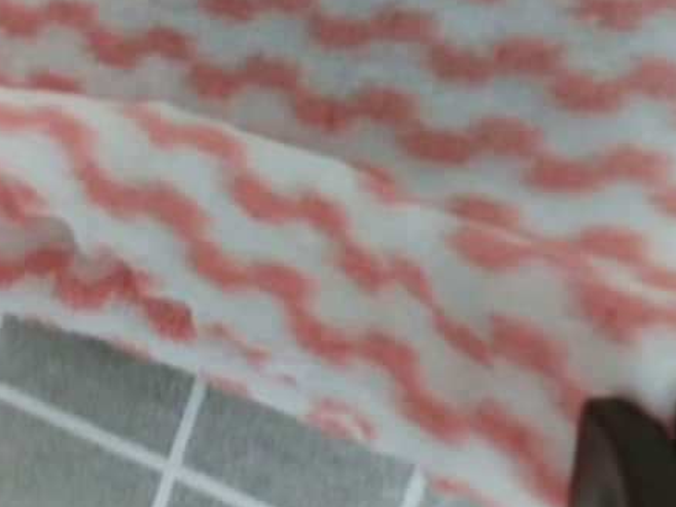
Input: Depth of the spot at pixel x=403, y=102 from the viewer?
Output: Around 16 cm.
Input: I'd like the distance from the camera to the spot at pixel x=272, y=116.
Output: Around 16 cm.
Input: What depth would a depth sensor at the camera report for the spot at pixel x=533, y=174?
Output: Around 16 cm.
